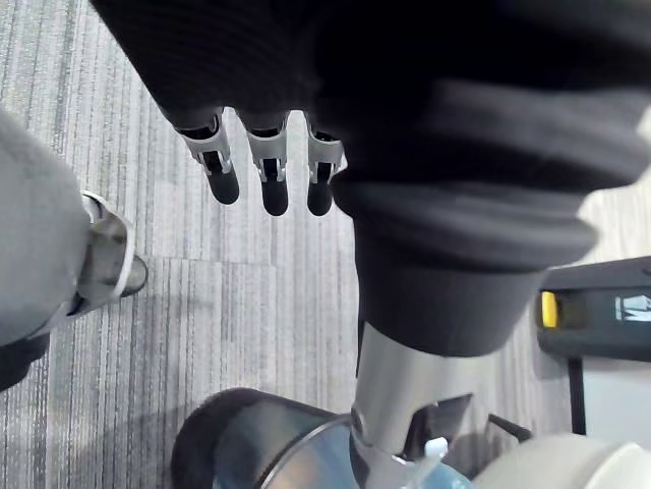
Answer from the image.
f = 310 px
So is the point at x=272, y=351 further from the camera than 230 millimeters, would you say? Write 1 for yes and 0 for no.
1
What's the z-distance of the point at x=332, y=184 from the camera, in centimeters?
7 centimeters
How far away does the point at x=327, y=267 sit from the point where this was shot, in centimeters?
63 centimeters
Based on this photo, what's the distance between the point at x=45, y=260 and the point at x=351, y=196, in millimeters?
148 millimeters
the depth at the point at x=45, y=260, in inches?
5 inches
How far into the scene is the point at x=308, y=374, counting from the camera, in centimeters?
59 centimeters
